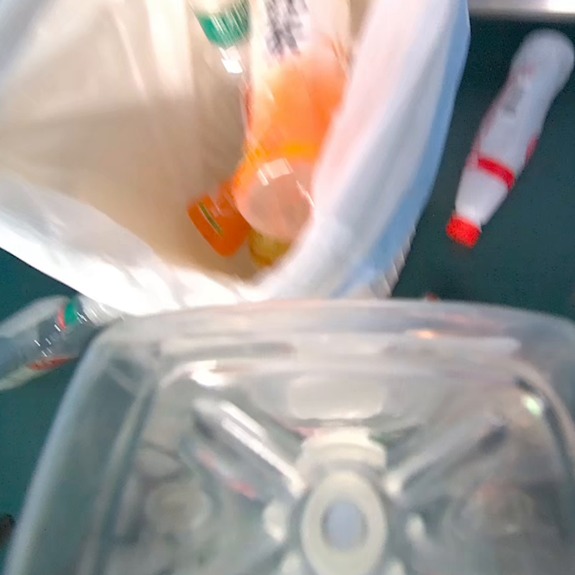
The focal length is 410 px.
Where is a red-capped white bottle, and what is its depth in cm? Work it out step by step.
Pixel: (543, 58)
Endpoints: (481, 123), (534, 150)
Apparent span = sqrt((534 - 481)^2 + (150 - 123)^2) = 59 px
True span: about 5.5 cm
Distance from the camera = focal length * true span / apparent span = 410 * 5.5 / 59 = 38.2 cm
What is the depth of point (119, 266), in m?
0.16
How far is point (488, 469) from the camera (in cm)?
8.0
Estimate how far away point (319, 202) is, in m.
0.14
